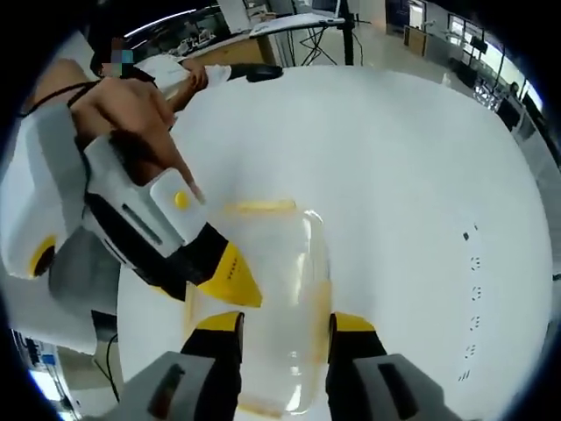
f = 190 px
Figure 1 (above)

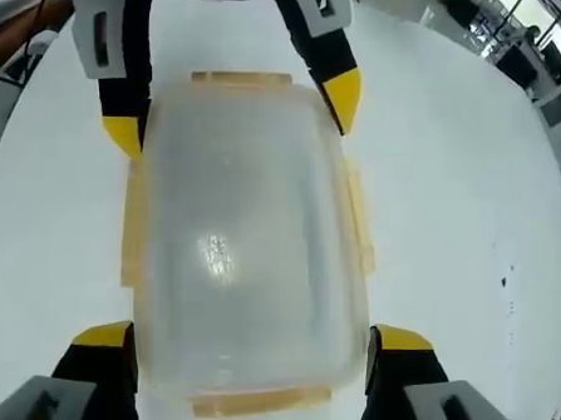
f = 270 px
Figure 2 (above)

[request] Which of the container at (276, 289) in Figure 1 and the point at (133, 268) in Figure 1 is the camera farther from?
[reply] container at (276, 289) in Figure 1
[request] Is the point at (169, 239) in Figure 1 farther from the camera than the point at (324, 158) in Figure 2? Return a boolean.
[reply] false
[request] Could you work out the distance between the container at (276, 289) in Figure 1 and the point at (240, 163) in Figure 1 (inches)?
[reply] 7.5
